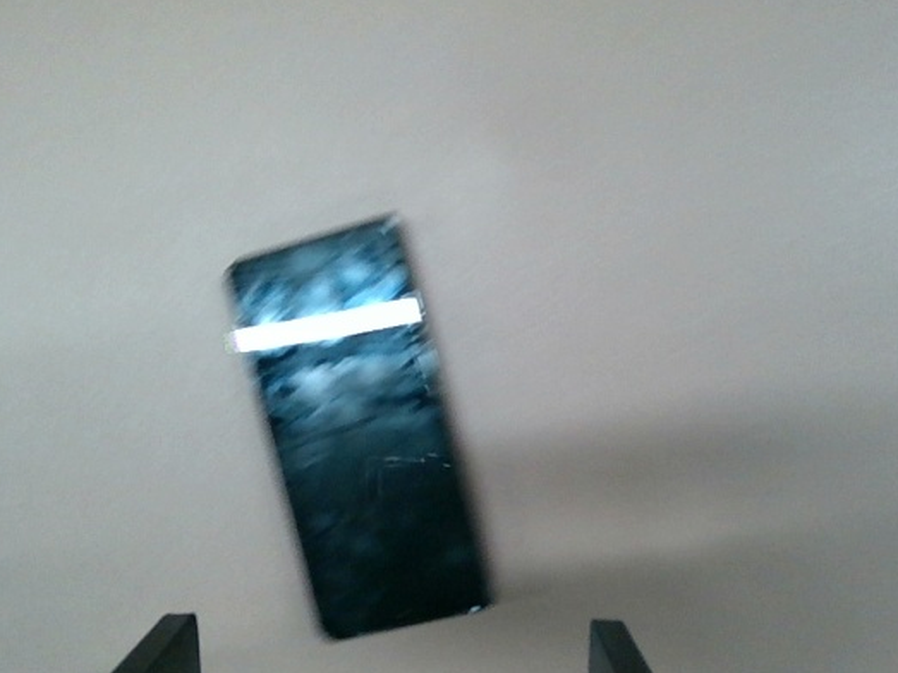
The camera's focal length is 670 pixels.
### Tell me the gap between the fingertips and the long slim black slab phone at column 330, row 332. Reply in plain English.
Around 138 mm to the long slim black slab phone at column 330, row 332.

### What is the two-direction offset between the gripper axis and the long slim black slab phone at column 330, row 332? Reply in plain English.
The sideways and vertical offset from the gripper's axis to the long slim black slab phone at column 330, row 332 is 34 mm to the left and 72 mm up.

